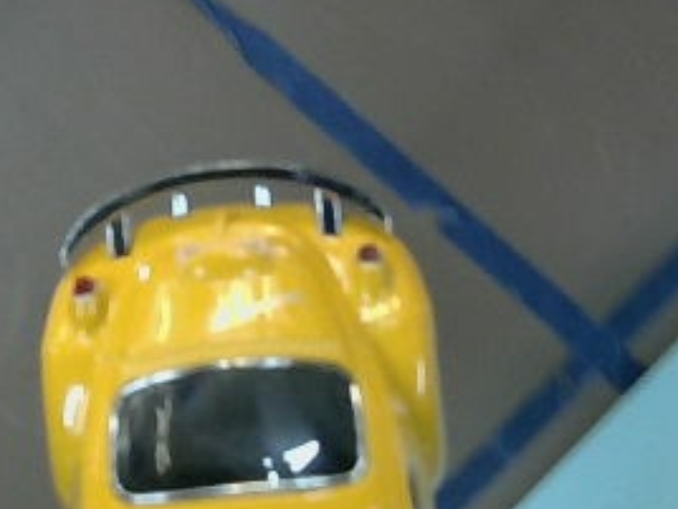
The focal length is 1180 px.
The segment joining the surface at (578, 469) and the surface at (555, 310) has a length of four centimetres.
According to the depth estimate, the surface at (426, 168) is thirty-two centimetres from the camera.
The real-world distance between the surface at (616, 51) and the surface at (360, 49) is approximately seven centimetres.
